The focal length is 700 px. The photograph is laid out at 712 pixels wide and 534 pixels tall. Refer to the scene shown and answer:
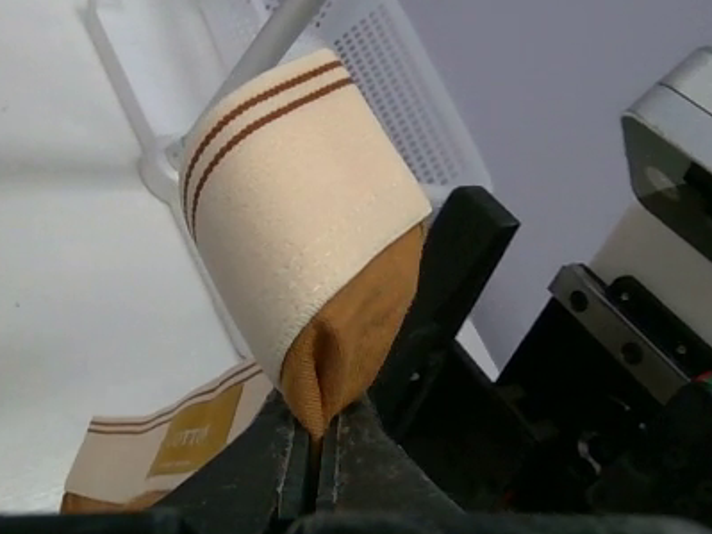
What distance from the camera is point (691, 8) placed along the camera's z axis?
2.246 feet

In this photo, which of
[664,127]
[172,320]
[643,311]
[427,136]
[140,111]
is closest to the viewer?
[664,127]

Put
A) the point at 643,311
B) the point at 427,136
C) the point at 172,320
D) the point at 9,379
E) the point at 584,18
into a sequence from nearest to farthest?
the point at 643,311
the point at 9,379
the point at 172,320
the point at 584,18
the point at 427,136

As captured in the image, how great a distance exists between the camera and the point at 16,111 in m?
0.539

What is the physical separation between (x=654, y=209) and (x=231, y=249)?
0.108 m

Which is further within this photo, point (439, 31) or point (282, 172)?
point (439, 31)

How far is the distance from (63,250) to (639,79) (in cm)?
57.4

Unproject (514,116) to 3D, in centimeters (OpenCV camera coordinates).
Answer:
(18.2, -17.1, 81.1)

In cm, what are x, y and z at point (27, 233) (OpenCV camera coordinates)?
(-23.0, -2.3, 48.7)

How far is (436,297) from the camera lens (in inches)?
7.82

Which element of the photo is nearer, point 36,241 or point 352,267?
point 352,267

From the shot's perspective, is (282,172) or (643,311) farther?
(643,311)

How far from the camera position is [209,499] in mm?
80

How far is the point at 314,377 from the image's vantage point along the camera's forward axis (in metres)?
0.109

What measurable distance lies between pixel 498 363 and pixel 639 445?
0.678 meters

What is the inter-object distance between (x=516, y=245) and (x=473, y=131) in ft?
0.480

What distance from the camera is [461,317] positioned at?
20.5cm

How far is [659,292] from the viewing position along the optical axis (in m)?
0.181

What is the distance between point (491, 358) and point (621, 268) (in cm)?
62.8

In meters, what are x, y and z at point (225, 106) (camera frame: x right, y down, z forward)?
(-0.021, -0.026, 0.114)

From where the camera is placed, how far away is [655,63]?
2.327 ft

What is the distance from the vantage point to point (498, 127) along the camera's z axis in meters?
0.824

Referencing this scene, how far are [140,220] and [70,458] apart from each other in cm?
20.8
